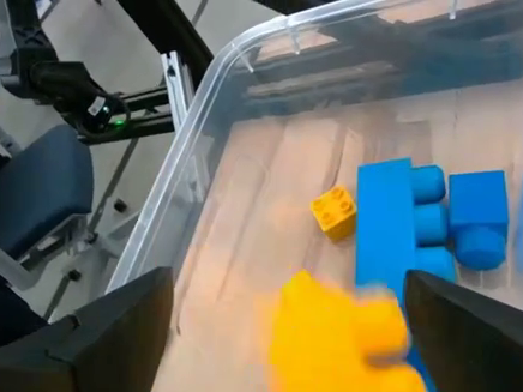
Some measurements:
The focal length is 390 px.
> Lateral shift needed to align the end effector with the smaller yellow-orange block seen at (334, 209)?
About 5.2 cm to the right, I think.
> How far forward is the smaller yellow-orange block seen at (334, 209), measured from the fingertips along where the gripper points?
Roughly 19.0 cm ahead of the tips.
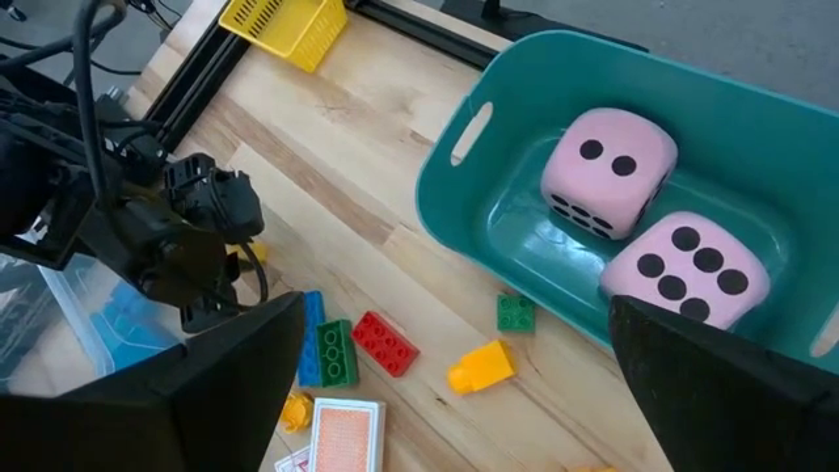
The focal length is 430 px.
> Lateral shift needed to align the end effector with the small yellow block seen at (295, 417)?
About 13.8 cm to the left, I think.
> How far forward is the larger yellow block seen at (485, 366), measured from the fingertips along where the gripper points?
Roughly 20.7 cm ahead of the tips.
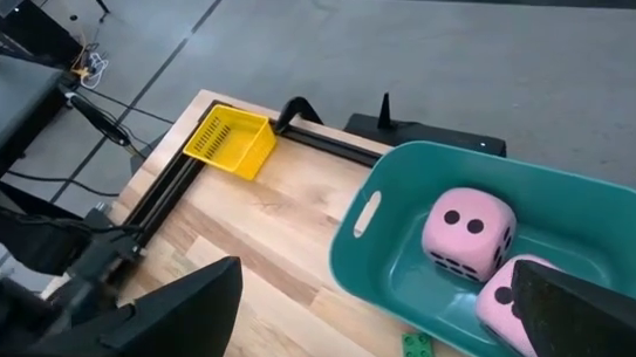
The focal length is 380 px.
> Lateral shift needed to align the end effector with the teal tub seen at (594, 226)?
About 24.2 cm to the right, I think.
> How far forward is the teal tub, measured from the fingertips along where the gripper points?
Roughly 25.4 cm ahead of the tips.
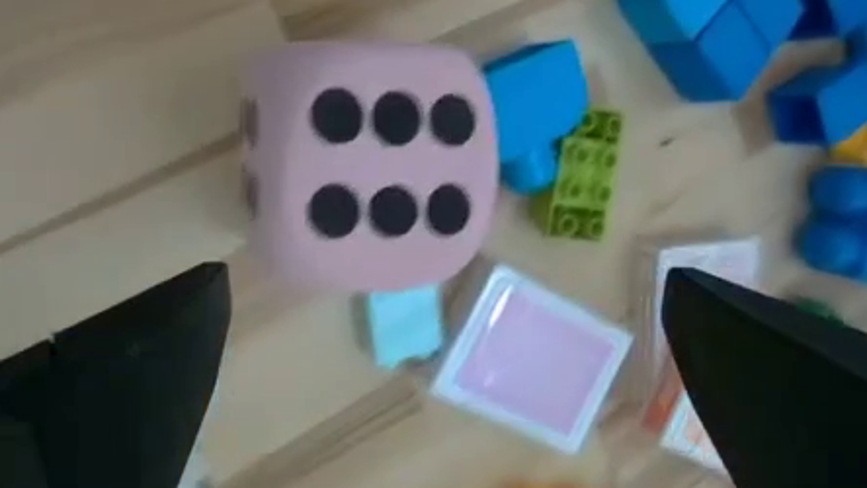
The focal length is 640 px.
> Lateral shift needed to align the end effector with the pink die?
About 1.7 cm to the left, I think.
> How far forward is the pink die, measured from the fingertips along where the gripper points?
Roughly 8.9 cm ahead of the tips.
